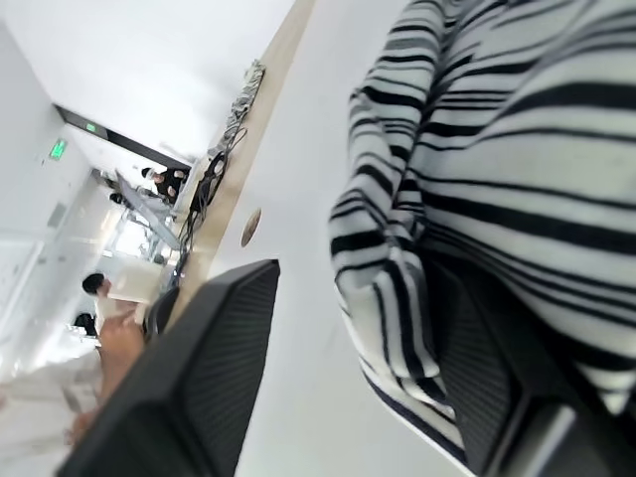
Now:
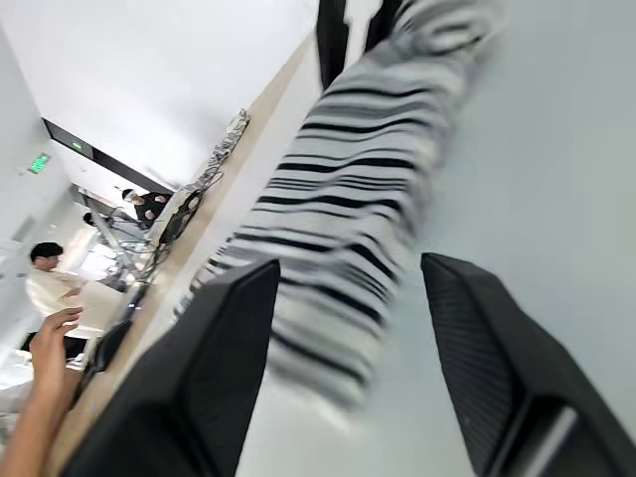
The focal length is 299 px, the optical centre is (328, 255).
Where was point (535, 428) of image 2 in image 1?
on the gripper
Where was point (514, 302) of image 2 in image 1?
on the gripper
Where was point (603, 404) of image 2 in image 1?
on the gripper
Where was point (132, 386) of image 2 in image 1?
on the gripper
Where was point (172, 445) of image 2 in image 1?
on the gripper
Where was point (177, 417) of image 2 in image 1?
on the gripper
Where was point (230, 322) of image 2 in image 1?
on the gripper
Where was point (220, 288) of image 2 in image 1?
on the gripper
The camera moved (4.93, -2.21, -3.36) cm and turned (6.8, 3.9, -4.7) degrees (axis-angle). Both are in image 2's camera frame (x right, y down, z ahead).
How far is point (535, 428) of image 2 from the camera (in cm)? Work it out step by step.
Match in image 1: it moves with the camera, so can't triangulate
Depth by eye ≈ 5.2 cm
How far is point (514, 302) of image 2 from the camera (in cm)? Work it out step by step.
Match in image 1: it moves with the camera, so can't triangulate
Depth by eye ≈ 6.3 cm
